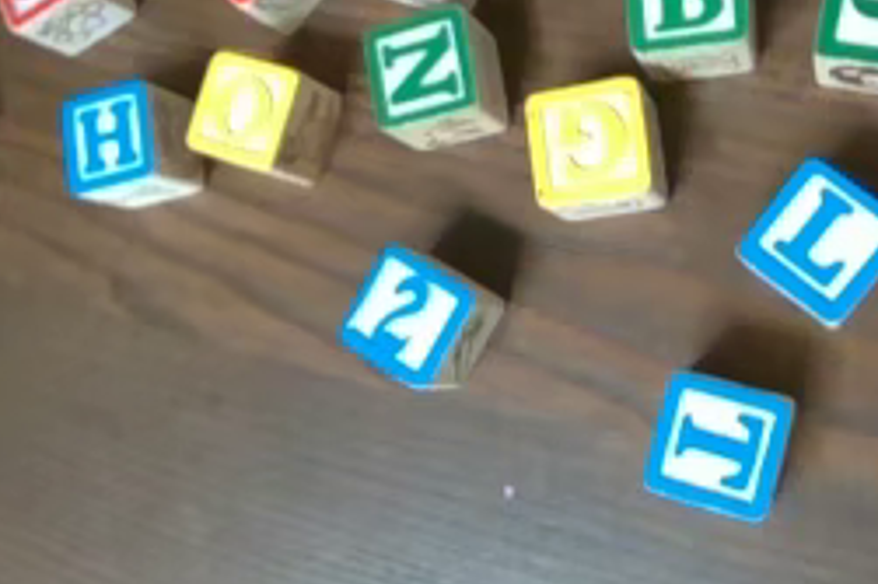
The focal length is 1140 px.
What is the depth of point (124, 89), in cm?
33.9
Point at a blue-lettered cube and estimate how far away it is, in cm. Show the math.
Location: (823, 246)
Opposite edges: (784, 296), (862, 192)
Size in the image = √((862 - 784)² + (296 - 192)²) = 130 px
Real size ≈ 3.1 cm
Depth = focal length · real size / size in the image = 1140 · 3.1 / 130 = 27.2 cm
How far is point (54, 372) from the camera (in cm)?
37.4
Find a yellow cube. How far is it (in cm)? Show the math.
Location: (596, 141)
Opposite edges: (584, 85), (606, 213)
Size in the image = √((606 - 584)² + (213 - 85)²) = 130 px
Real size ≈ 3.4 cm
Depth = focal length · real size / size in the image = 1140 · 3.4 / 130 = 29.8 cm
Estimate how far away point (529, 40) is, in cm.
33.1
